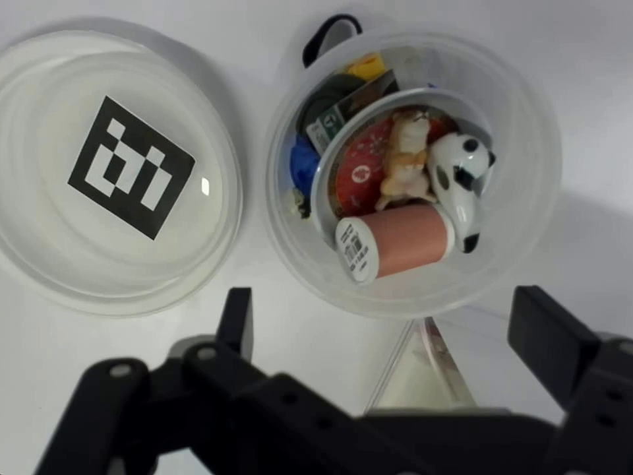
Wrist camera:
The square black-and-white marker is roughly 0.06 m across.
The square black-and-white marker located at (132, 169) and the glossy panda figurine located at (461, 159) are 0.16 m apart.
